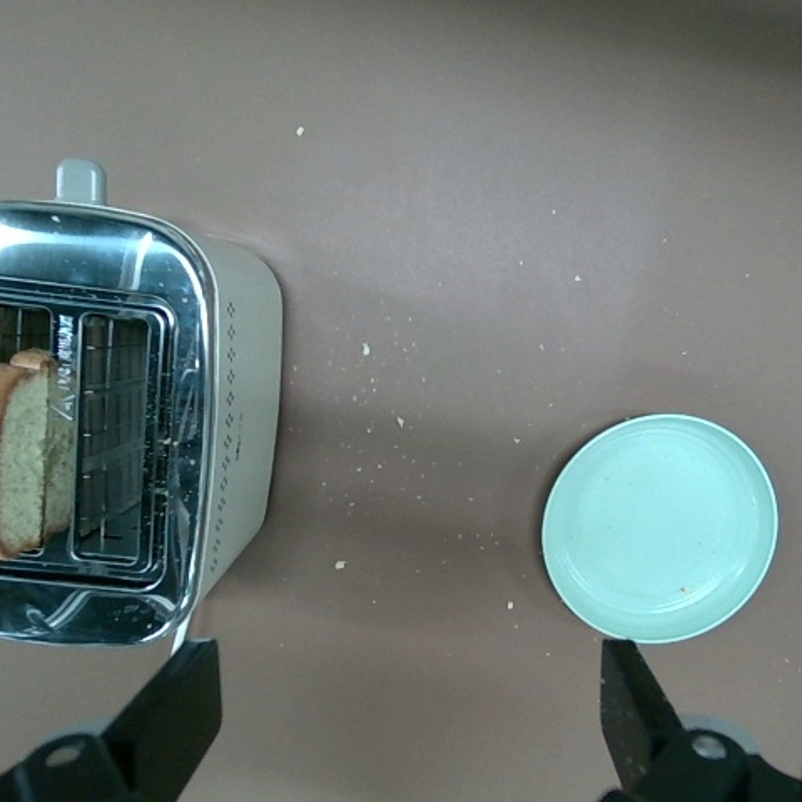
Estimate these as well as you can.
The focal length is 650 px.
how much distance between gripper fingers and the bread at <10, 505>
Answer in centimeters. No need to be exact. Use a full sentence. The gap between the jaw tips and the bread at <10, 505> is about 26 centimetres.
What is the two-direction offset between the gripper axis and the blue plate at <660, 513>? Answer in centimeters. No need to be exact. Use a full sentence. Move the gripper 19 centimetres to the right and 6 centimetres down.
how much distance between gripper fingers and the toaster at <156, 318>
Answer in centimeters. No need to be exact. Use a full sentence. The gap between the jaw tips and the toaster is about 26 centimetres.
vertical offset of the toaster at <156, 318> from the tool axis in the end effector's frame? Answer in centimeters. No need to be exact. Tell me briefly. The gripper should go 9 centimetres up.
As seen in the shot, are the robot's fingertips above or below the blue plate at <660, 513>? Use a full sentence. The robot's fingertips appear below the blue plate at <660, 513> in the shot.
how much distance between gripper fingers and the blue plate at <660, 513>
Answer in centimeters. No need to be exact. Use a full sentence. The gap between the jaw tips and the blue plate is about 43 centimetres.
